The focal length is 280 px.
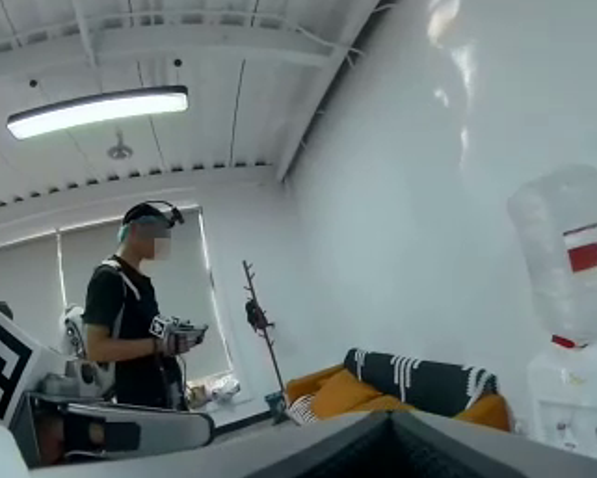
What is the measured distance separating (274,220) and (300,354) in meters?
1.61

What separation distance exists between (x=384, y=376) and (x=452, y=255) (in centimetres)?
108.4

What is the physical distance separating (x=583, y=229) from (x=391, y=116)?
4.330 feet

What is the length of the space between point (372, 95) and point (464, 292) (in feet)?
4.46

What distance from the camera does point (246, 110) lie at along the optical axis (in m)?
2.60

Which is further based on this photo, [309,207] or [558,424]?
[309,207]

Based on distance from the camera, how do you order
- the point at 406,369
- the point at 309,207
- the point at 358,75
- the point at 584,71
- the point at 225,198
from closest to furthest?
the point at 584,71 → the point at 406,369 → the point at 358,75 → the point at 309,207 → the point at 225,198

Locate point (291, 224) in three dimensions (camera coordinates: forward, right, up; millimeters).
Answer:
(3555, -93, 183)

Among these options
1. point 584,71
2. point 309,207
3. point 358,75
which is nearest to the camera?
point 584,71

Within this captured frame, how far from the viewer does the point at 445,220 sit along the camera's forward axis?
3.958ft

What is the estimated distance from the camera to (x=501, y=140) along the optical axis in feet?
2.85

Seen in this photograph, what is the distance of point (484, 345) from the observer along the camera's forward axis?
39.41 inches

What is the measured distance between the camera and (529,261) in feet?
1.89

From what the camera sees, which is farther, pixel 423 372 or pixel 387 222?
pixel 387 222

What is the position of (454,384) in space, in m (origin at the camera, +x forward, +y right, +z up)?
(1.103, 0.730, -0.717)

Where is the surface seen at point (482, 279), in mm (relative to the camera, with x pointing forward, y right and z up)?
(1005, 773, -164)

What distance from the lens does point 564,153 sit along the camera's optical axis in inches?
24.71

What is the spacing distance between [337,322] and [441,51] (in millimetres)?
2322

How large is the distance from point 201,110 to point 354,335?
236.7 cm

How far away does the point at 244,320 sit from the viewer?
3.14 m

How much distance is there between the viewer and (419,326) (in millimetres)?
1456

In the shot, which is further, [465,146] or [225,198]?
[225,198]

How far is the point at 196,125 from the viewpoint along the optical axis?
2.67 metres
